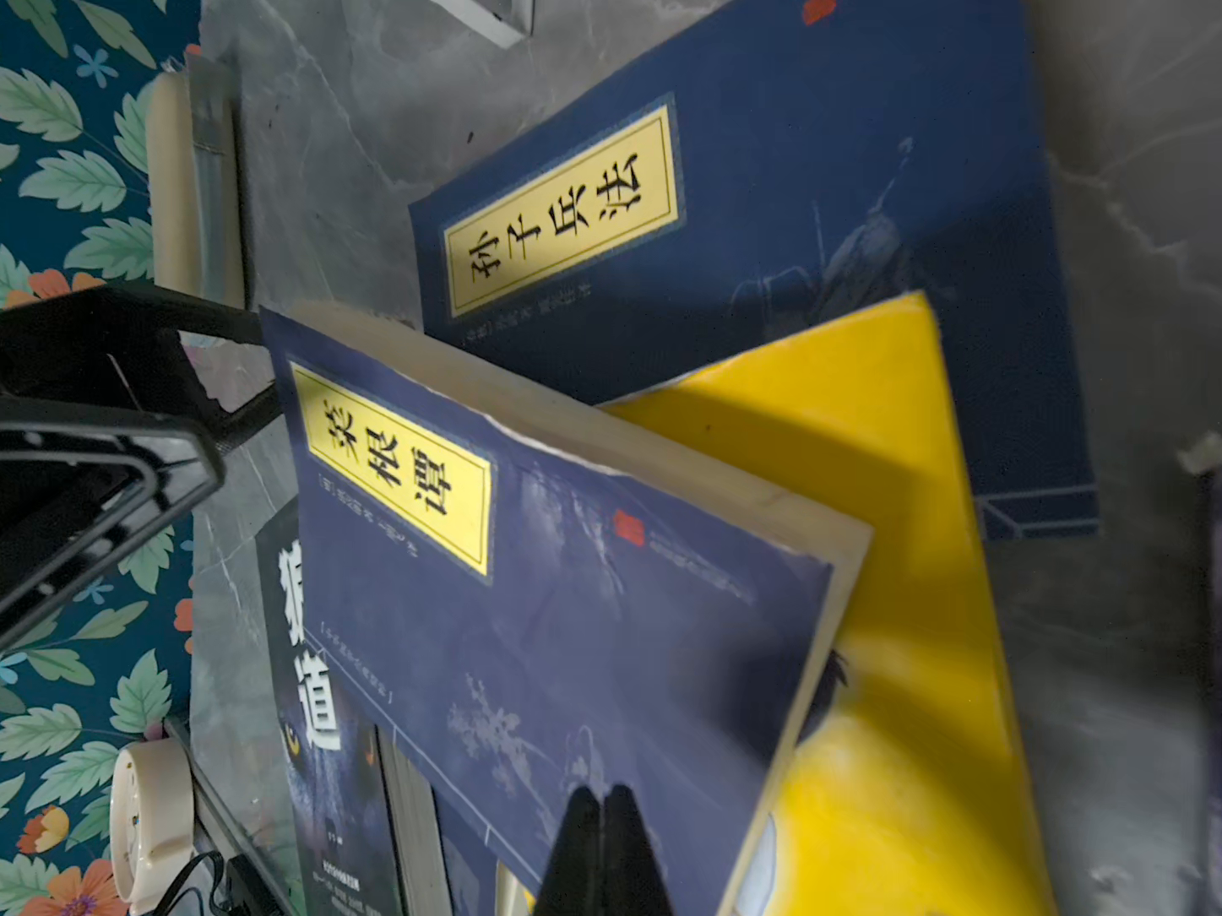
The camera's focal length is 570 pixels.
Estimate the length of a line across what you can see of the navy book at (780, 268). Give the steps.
Real size ≈ 18.7 cm
Edges: (419, 268), (1060, 268)
Size in pixels = 1060 − 419 = 641 px
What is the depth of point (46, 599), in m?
0.132
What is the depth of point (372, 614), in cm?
19.2
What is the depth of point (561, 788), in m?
0.145
